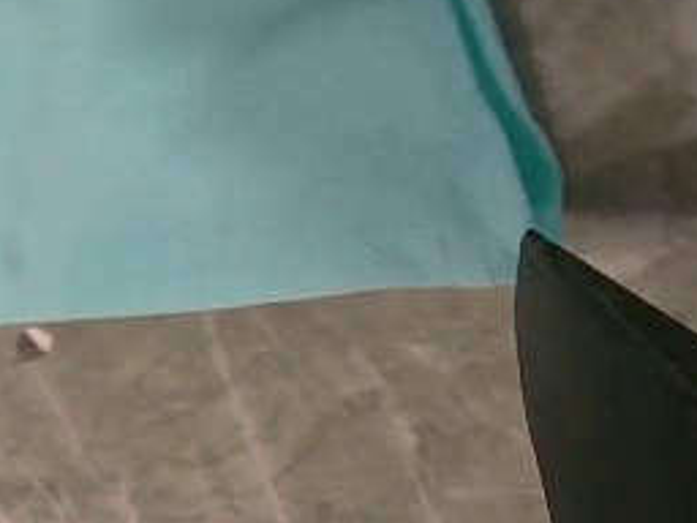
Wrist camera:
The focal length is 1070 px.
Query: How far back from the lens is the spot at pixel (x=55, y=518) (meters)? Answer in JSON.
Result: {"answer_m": 0.289}
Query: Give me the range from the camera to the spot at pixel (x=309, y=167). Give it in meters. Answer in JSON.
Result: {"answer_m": 0.170}
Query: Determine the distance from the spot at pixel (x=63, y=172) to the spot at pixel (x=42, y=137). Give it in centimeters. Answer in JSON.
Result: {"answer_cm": 0.8}
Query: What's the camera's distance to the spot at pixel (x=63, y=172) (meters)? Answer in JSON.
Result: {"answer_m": 0.191}
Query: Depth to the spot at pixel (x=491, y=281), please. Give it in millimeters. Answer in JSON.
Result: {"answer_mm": 173}
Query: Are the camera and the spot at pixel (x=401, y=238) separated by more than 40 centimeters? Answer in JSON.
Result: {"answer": false}
